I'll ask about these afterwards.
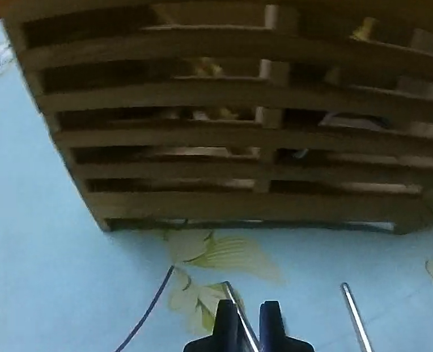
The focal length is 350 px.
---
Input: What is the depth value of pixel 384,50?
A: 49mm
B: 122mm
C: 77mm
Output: C: 77mm
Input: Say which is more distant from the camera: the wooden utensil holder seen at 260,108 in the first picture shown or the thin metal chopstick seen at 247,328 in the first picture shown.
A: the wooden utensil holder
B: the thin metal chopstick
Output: B: the thin metal chopstick
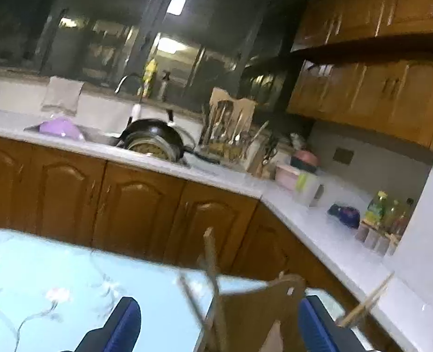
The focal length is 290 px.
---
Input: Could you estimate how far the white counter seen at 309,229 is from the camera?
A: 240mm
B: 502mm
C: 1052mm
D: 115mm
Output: C: 1052mm
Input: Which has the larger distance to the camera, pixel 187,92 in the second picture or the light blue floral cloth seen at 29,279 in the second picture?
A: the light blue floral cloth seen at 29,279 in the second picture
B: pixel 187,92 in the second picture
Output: B: pixel 187,92 in the second picture
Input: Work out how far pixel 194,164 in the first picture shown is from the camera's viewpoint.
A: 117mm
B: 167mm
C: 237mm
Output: A: 117mm
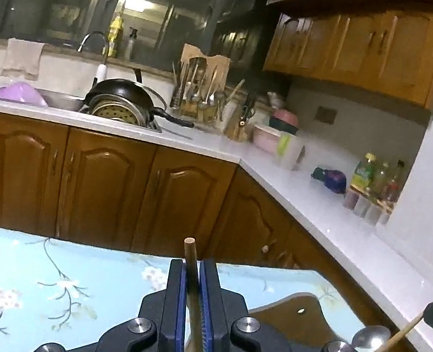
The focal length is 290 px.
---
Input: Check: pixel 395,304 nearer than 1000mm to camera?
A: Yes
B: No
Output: A: Yes
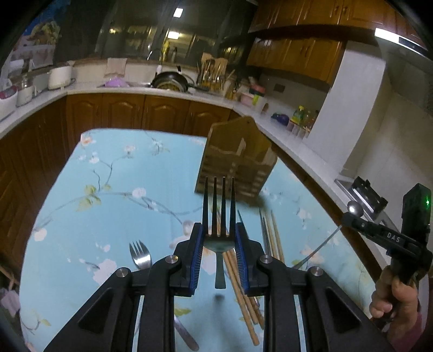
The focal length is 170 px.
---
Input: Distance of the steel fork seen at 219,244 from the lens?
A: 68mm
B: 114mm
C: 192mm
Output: B: 114mm
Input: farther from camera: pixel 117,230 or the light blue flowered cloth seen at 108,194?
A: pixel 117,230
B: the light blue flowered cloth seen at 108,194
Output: B: the light blue flowered cloth seen at 108,194
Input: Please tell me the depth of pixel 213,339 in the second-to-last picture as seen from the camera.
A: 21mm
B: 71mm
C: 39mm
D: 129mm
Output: B: 71mm
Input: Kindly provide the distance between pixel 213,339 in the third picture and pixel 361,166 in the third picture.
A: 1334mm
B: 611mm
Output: A: 1334mm
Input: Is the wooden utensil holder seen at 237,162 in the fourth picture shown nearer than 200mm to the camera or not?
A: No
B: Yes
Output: A: No
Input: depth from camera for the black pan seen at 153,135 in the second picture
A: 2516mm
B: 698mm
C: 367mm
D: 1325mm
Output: D: 1325mm
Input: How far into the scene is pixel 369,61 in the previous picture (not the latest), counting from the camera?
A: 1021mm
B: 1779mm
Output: A: 1021mm
